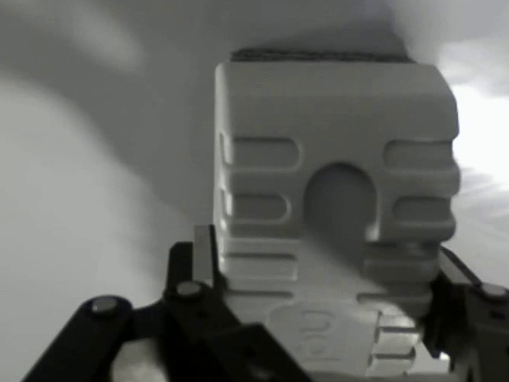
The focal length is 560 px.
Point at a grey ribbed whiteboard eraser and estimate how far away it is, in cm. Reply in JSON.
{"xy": [337, 182], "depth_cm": 13.4}
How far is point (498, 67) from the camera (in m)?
0.159
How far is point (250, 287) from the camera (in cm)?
14.0
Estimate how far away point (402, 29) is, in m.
0.154
